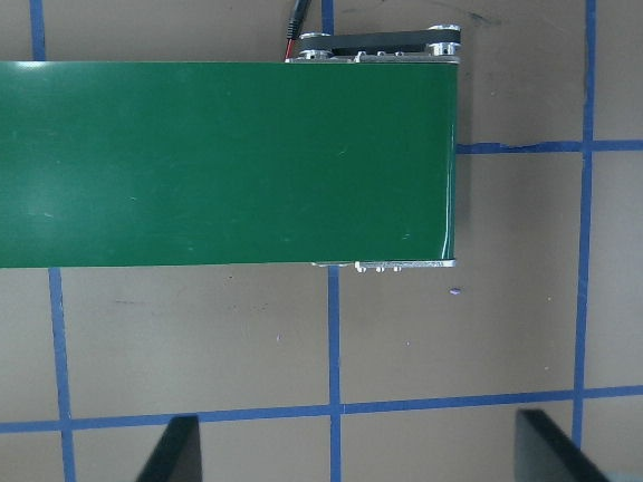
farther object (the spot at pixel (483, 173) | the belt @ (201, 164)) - the spot at pixel (483, 173)
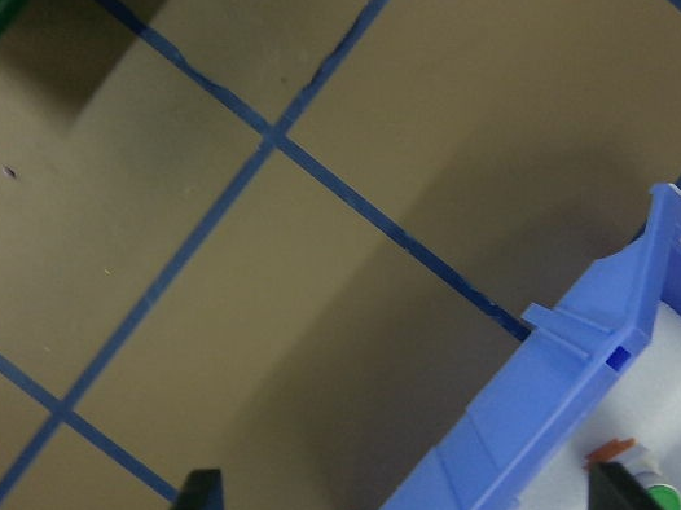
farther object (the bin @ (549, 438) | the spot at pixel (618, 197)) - the spot at pixel (618, 197)
